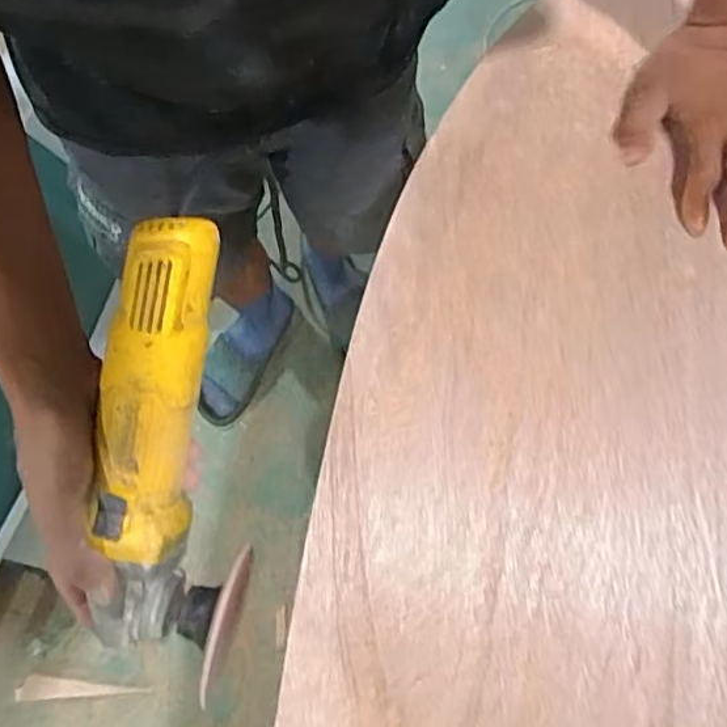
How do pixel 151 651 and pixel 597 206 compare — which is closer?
pixel 597 206

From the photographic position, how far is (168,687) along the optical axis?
3.972ft

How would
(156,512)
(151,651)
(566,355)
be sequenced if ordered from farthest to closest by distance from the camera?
(151,651)
(566,355)
(156,512)

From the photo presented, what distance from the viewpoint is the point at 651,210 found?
55.1cm

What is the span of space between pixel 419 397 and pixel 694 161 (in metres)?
0.270

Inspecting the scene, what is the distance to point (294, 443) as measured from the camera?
1322mm

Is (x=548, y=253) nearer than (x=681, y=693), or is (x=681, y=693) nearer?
(x=681, y=693)

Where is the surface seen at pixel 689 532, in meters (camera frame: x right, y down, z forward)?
(0.199, 0.100, 0.492)

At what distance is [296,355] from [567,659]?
3.048 feet

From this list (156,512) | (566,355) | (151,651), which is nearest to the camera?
(156,512)

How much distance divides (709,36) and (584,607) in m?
0.403

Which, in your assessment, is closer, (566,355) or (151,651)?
(566,355)

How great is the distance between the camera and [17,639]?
1.203 meters

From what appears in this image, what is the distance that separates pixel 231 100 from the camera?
396mm

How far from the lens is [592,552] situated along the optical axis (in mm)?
485

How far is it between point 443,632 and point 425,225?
0.884 feet

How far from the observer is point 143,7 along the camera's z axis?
11.72 inches

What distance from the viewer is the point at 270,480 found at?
128.9cm

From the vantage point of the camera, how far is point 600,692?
0.465 meters

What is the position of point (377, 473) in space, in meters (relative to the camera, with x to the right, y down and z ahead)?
(0.007, 0.068, 0.490)

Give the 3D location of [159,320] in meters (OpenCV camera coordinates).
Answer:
(-0.115, -0.025, 0.399)

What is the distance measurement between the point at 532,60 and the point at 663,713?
0.458m

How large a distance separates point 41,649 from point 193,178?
91.3 cm
